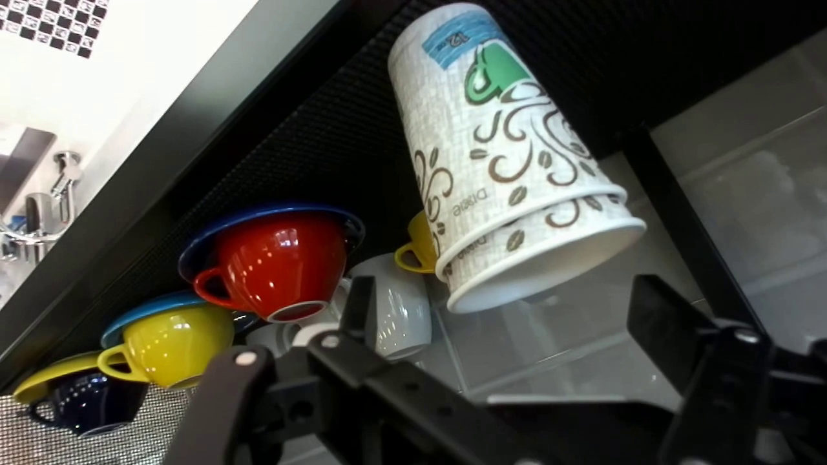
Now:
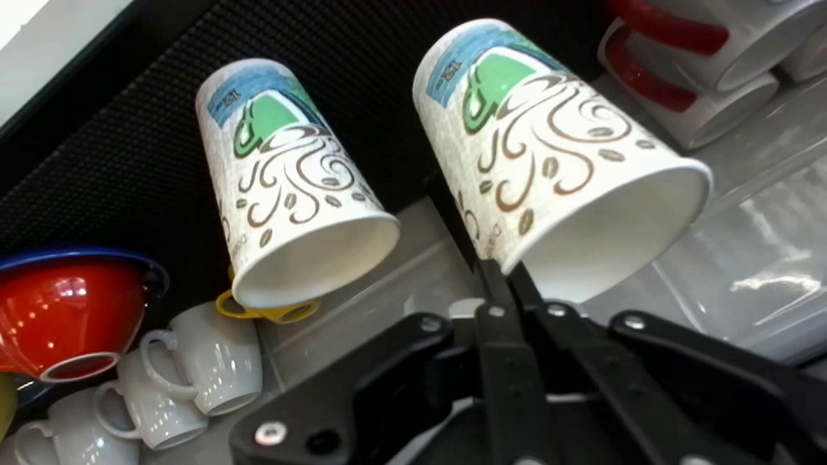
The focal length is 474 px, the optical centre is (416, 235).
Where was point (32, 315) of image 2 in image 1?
[259, 261]
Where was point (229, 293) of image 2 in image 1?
[410, 248]
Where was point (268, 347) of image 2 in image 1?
[434, 301]
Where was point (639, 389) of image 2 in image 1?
on the gripper
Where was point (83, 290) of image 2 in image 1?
[297, 241]
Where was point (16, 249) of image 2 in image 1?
[246, 201]
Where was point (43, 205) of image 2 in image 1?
[273, 161]
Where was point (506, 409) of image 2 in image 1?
on the gripper
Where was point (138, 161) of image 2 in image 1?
[355, 119]
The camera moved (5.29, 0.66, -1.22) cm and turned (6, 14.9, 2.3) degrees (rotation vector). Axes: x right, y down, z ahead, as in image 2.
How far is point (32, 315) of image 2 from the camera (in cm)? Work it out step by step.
Same point in image 1: (259, 261)
Lens distortion: small
Corrected for the turn = (259, 261) rotated by (-6, -14.9, -2.3) degrees = (105, 329)
Parallax in x = 105 - 32 = 73 px
Pixels from centre = 105 - 416 = -311 px
Depth = (focal length * move right - pixels from centre * move ahead) / parallax = (474 * 5.29 - (-311) * (-1.22)) / 73 = (2507.46 - 379.42) / 73 = 2128.04 / 73 = 29.2 cm
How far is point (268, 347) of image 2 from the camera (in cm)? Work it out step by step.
Same point in image 1: (434, 301)
Lens distortion: small
Corrected for the turn = (434, 301) rotated by (-6, -14.9, -2.3) degrees = (312, 357)
Parallax in x = 312 - 268 = 44 px
Pixels from centre = 312 - 416 = -104 px
Depth = (focal length * move right - pixels from centre * move ahead) / parallax = (474 * 5.29 - (-104) * (-1.22)) / 44 = (2507.46 - 126.88) / 44 = 2380.58 / 44 = 54.1 cm
